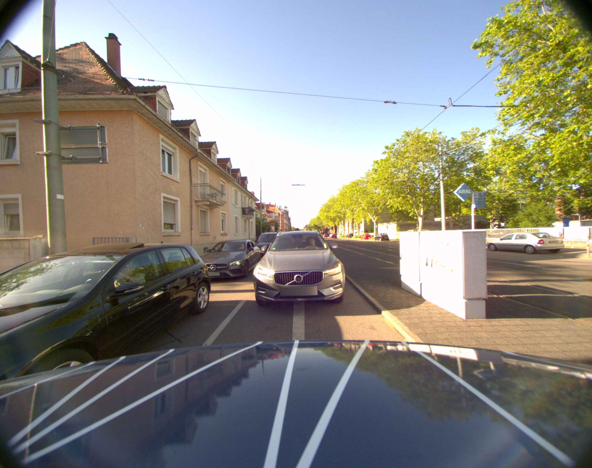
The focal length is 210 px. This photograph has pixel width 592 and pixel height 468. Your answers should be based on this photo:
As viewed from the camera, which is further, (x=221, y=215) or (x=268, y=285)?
(x=221, y=215)

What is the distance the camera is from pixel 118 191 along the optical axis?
921 cm

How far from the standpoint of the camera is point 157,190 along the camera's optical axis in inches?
425

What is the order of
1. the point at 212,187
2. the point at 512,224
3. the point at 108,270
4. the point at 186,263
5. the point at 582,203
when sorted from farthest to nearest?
the point at 582,203
the point at 512,224
the point at 212,187
the point at 186,263
the point at 108,270

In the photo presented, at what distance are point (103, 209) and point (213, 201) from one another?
6663mm

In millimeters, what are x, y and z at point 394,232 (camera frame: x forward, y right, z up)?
(42720, 19971, 694)

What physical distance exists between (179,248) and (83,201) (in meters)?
4.66

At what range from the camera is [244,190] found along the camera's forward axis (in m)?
25.9

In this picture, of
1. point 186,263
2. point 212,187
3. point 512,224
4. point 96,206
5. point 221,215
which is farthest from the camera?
point 512,224

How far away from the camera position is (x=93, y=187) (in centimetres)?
921

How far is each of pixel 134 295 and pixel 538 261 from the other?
16515mm

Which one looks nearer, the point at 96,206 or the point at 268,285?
the point at 268,285

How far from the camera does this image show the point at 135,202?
30.6 ft

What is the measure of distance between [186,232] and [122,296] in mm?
11901

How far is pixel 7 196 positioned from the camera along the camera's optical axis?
9240 millimetres

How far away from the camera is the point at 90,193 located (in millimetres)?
9186

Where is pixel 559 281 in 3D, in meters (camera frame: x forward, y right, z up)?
(6.04, 7.63, -1.30)

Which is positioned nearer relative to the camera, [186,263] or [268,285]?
[268,285]

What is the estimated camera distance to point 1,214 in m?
9.42

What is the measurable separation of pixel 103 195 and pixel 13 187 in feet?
13.0

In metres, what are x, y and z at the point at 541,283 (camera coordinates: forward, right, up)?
(5.79, 6.81, -1.31)

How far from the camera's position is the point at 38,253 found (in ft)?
19.0

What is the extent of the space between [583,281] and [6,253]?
16288 mm
